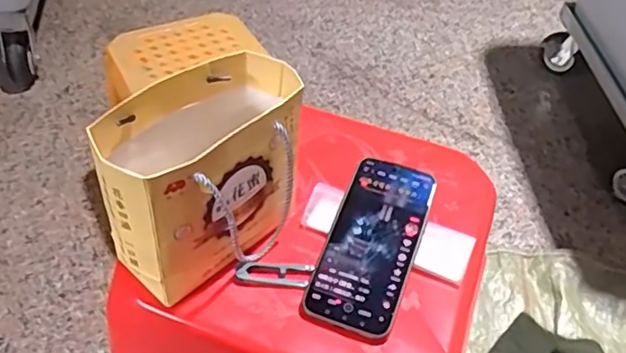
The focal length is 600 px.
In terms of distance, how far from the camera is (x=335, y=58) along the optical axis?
151.3cm

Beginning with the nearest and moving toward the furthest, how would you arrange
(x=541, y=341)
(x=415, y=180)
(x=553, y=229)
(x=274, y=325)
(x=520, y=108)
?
1. (x=274, y=325)
2. (x=415, y=180)
3. (x=541, y=341)
4. (x=553, y=229)
5. (x=520, y=108)

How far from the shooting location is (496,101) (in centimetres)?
143.1

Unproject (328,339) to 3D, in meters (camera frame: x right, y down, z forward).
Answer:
(0.013, 0.130, 0.478)

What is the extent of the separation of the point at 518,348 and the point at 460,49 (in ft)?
2.788

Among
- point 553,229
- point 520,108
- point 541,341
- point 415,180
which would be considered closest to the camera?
point 415,180

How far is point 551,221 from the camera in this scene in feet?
3.931

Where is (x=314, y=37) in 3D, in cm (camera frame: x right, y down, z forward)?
(0.4, -36.3, 156.1)

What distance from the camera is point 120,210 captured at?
42.1cm

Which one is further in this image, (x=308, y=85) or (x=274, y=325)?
(x=308, y=85)

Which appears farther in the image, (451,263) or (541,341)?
(541,341)

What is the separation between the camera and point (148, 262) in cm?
44.9

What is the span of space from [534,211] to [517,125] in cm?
25.1

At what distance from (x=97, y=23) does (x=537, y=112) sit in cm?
112.9

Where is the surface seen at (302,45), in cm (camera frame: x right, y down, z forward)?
(-2.7, -33.8, 154.1)

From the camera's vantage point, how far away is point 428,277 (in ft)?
1.683

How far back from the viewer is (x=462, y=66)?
4.990 feet

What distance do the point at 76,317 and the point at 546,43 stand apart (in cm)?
120.7

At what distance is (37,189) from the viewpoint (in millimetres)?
1169

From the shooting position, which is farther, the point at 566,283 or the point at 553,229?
the point at 553,229

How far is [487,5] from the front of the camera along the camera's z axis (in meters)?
1.709

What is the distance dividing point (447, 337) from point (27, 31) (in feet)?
3.706

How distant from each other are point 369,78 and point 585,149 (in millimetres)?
521
